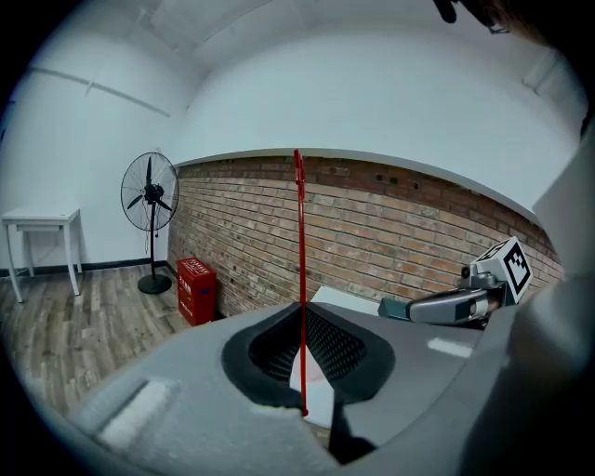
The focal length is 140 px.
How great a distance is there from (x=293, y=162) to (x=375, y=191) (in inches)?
19.89

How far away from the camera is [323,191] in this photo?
73.4cm

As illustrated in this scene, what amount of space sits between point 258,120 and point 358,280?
1.135 meters

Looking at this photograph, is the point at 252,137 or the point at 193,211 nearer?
the point at 252,137

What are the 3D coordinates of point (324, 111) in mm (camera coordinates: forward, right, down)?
(583, 136, -653)

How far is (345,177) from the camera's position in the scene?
0.689m

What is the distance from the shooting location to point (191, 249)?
1.255 metres

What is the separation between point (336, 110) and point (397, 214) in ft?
2.007

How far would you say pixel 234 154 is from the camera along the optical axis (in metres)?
0.866

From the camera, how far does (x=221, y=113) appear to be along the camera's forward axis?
0.914 meters

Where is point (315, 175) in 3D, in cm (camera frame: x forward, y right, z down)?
(75.0, 9.4, -34.2)

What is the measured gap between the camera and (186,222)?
4.288ft

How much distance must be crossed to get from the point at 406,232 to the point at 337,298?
18.22 inches

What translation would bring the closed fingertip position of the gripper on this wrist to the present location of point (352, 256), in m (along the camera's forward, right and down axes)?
(0.568, 0.264, 0.049)

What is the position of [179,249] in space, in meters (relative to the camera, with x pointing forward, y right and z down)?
(1.390, -1.436, 0.167)

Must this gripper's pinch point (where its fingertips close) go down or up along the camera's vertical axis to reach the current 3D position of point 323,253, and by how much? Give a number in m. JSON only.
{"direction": "down", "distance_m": 0.040}

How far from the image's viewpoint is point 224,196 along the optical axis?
1038 millimetres

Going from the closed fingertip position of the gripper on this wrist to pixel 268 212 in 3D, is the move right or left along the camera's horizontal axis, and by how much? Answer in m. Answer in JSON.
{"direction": "left", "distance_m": 0.203}

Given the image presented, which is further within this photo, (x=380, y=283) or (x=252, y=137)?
(x=252, y=137)

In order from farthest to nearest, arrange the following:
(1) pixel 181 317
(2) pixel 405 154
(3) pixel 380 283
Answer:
(1) pixel 181 317 → (3) pixel 380 283 → (2) pixel 405 154

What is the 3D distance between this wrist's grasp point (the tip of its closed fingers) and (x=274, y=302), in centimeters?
85.6

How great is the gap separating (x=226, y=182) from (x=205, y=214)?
0.368m

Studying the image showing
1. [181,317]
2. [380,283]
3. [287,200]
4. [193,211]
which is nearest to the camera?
[380,283]

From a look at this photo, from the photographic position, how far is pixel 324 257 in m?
0.732

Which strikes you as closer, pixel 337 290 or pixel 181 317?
pixel 337 290

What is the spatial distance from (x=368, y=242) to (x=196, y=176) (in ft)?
5.555

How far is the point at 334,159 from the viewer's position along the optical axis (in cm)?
70.8
